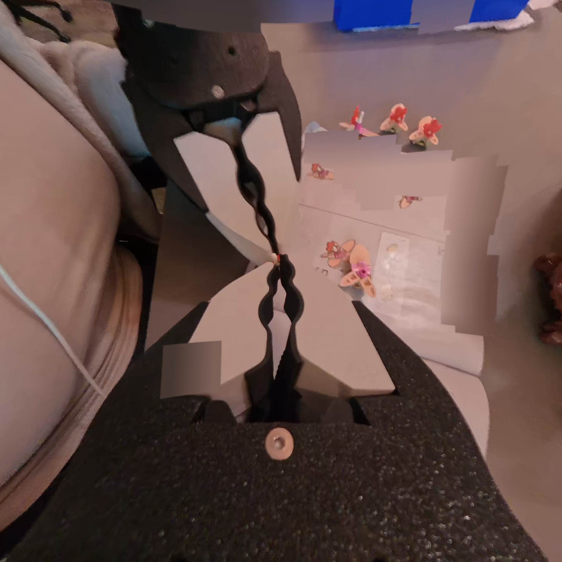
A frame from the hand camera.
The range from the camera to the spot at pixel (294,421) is 14.8 cm.
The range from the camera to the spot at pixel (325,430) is 5.2 cm.
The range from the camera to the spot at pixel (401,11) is 31.9 cm.
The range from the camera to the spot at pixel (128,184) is 21.8 cm.
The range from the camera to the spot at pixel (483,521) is 4.0 cm.
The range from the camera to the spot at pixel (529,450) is 14.2 cm.
